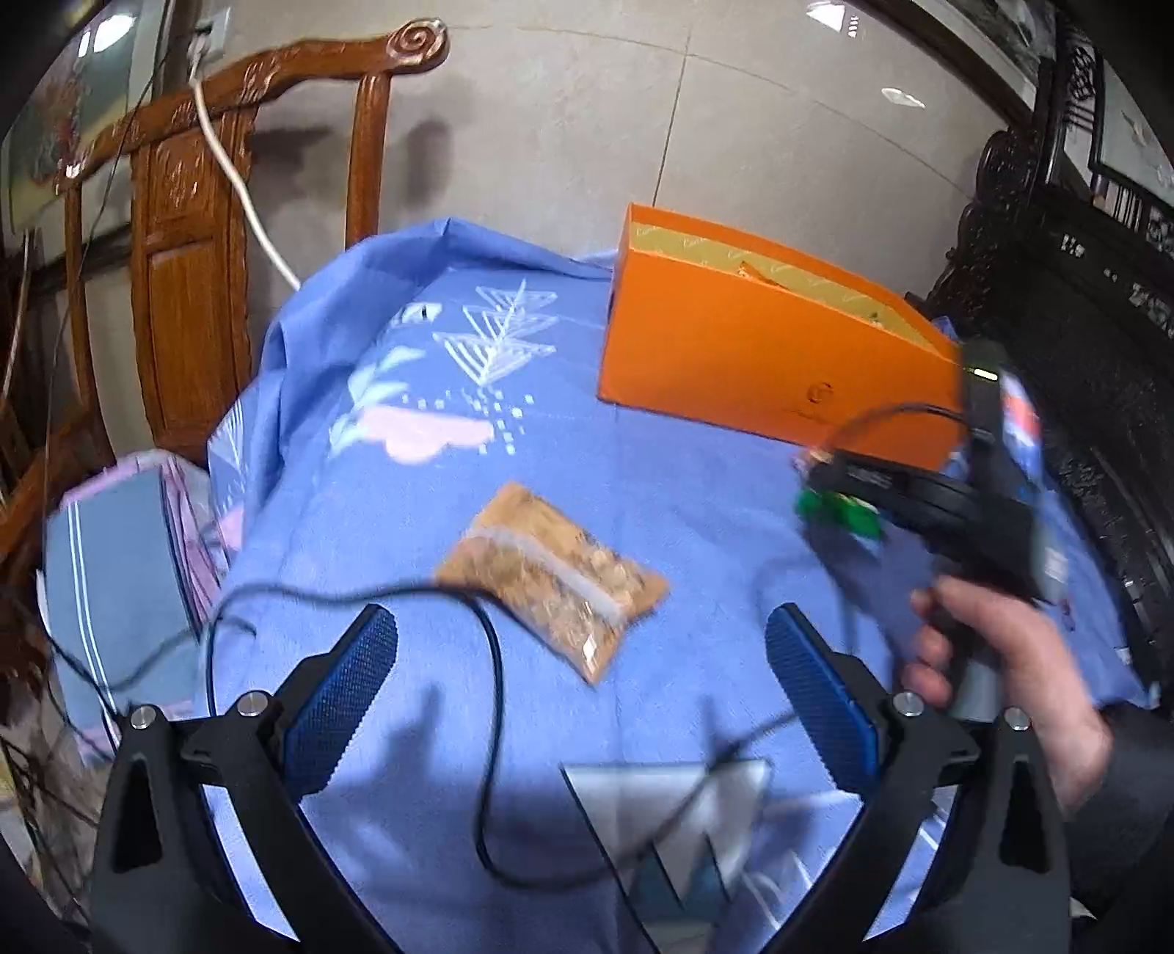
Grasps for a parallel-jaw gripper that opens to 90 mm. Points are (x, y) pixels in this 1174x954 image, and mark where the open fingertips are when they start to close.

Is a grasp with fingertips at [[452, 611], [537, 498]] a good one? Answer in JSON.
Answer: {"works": true}

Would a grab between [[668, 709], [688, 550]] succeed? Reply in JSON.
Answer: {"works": false, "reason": "misses"}

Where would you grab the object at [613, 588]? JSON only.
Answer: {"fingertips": [[478, 638], [576, 519]]}

